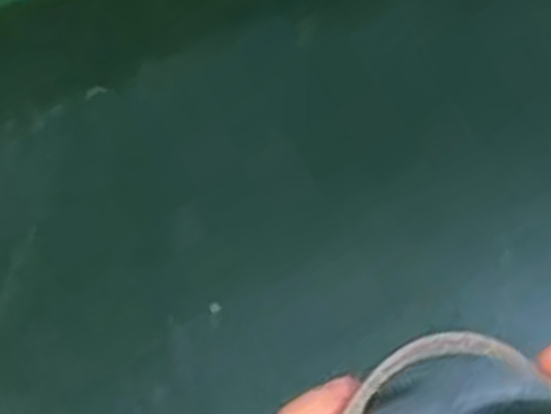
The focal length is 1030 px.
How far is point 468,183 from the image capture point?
0.290 metres

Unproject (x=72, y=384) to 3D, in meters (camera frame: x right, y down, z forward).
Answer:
(-0.052, 0.046, 0.269)

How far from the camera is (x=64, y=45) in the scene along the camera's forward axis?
11.98 inches

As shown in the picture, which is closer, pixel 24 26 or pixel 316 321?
pixel 316 321

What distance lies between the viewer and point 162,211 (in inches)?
11.33

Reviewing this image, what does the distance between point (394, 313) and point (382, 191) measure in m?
0.036

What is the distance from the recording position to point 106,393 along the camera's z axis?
0.880ft

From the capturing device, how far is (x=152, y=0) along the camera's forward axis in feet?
1.017

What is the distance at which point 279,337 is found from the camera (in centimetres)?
27.3

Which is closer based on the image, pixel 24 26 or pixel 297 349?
pixel 297 349

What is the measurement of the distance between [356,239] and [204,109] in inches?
2.33

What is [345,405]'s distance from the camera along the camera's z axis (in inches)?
8.68

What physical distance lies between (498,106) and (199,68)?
88 millimetres

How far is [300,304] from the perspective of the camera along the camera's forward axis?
27.7 cm

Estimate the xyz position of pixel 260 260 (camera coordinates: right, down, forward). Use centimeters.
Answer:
(-0.4, 1.5, 28.2)

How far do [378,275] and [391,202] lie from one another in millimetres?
22

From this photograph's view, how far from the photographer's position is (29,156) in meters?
0.293

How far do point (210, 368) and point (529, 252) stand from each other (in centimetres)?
9.2

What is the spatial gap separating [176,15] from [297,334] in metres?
0.104

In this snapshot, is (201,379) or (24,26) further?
(24,26)

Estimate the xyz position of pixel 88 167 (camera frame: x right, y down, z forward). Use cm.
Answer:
(-5.3, -1.1, 29.3)
